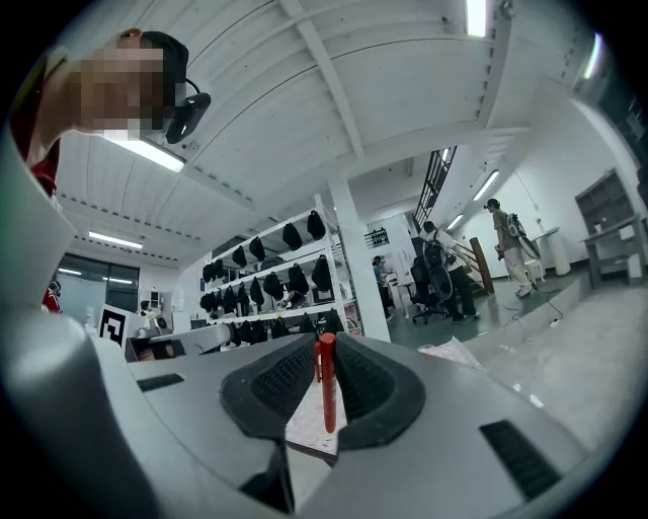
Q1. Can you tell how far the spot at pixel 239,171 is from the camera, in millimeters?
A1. It's roughly 1829 millimeters from the lens.

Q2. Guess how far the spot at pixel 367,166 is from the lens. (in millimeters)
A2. Around 1883 millimeters.

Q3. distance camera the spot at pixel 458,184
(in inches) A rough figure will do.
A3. It's 110 inches away.

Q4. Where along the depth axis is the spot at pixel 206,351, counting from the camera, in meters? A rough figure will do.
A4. Close to 0.14 meters.

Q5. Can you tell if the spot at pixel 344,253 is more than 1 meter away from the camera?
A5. Yes

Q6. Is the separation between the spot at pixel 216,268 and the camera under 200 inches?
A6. Yes

